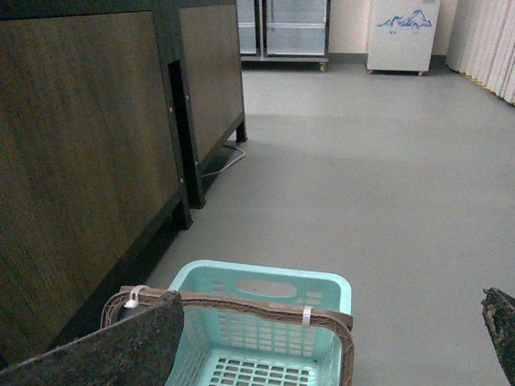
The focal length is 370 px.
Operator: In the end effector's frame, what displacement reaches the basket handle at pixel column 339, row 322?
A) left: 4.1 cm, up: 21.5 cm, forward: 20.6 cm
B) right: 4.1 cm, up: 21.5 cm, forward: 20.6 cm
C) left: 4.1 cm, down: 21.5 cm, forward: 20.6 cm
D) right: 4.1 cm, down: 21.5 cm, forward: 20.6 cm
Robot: D)
